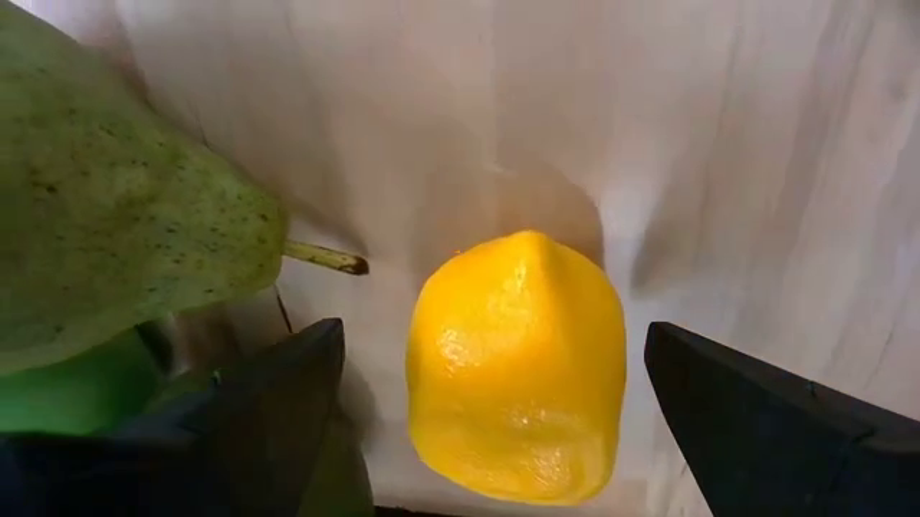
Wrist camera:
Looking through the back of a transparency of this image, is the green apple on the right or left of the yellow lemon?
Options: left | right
right
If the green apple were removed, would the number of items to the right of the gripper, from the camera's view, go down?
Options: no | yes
no
